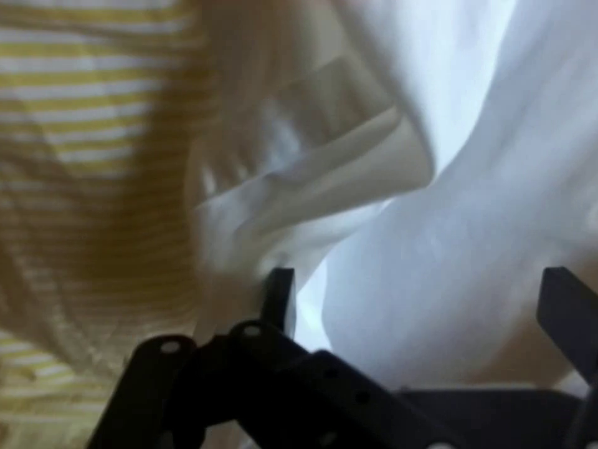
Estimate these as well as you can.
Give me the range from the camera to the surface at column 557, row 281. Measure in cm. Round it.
About 14 centimetres.
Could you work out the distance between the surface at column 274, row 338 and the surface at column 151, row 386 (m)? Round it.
About 0.03 metres.
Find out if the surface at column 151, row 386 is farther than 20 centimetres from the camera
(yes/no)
No.
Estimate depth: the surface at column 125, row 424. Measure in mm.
About 87 millimetres.
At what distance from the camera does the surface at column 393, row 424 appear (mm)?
About 75 millimetres.
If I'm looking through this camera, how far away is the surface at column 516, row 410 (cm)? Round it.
About 9 centimetres.
